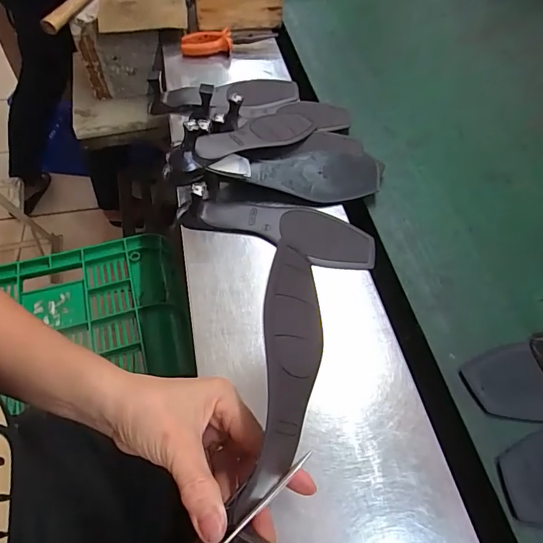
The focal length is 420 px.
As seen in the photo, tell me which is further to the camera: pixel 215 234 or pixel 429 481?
pixel 215 234

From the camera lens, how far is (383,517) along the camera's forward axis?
32.9 cm

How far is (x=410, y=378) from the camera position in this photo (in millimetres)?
403

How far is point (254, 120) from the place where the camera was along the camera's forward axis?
1.922 feet

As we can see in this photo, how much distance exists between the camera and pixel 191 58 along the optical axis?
28.47 inches

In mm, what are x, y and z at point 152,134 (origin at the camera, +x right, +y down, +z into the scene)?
(-238, -270, 833)

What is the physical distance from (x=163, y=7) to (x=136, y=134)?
225mm

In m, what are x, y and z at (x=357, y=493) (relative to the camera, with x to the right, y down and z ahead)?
(0.068, 0.179, 0.337)

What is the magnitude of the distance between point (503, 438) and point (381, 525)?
145mm

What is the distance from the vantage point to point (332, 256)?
1.549 ft

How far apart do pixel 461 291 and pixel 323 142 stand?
0.257 meters

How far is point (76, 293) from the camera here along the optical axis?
708 millimetres

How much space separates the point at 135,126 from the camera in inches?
32.22

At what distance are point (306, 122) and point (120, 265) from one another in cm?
40.0

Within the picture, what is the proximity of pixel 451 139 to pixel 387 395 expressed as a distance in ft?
1.316

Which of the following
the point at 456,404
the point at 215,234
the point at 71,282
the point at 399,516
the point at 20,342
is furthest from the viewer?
the point at 71,282

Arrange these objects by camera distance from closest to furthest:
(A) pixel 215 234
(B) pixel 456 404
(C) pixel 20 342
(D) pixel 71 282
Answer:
1. (C) pixel 20 342
2. (B) pixel 456 404
3. (A) pixel 215 234
4. (D) pixel 71 282

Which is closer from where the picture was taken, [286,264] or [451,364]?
[286,264]

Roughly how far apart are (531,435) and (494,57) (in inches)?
26.33

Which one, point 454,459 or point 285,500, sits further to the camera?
point 454,459

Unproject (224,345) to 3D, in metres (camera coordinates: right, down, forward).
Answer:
(-0.047, 0.073, 0.410)

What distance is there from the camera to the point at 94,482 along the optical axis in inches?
14.43

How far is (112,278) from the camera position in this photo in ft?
2.423
